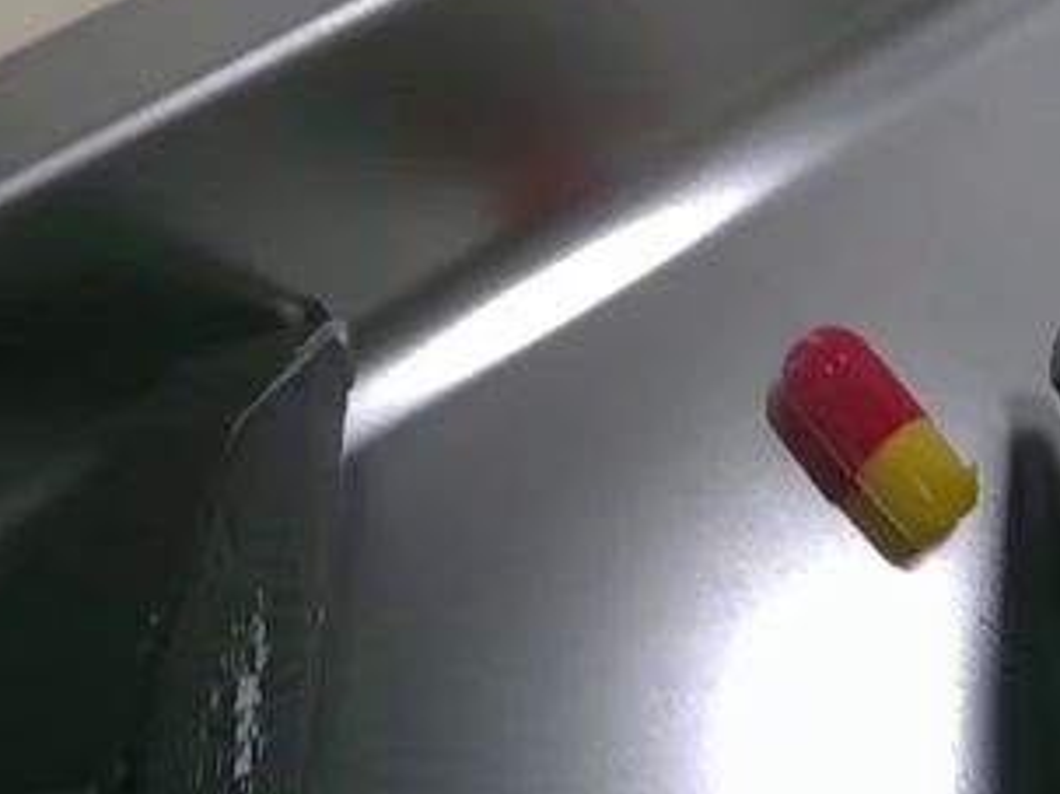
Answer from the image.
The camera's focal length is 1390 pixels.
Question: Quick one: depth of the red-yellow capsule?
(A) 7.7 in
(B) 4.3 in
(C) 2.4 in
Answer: B

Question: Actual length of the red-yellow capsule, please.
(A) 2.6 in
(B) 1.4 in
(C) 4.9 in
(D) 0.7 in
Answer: D

